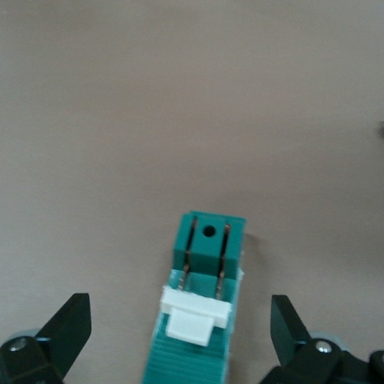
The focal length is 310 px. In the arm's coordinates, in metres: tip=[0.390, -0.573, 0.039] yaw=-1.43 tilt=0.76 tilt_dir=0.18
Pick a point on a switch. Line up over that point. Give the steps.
Switch: pixel (201, 320)
Where the gripper would land: (181, 314)
Offset right in the image ~ 0.012 m
Offset up in the image ~ -0.004 m
Image right, in the arm's axes = (cos(yaw), sin(yaw)) = (cos(-1.43), sin(-1.43)) = (0.140, -0.990)
Image up, in the arm's axes = (-sin(yaw), cos(yaw)) = (0.990, 0.140)
Move = offset right * image right + offset up * image up = 0.012 * (0.140, -0.990) + (-0.004) * (0.990, 0.140) = (-0.002, -0.012) m
Goal = tip + move = (0.390, -0.573) + (-0.002, -0.012) = (0.388, -0.585) m
Length of the move = sqrt((-0.002)**2 + (-0.012)**2) = 0.012 m
Lined up before the move (within 0.02 m)? 0.012 < 0.02, so yes
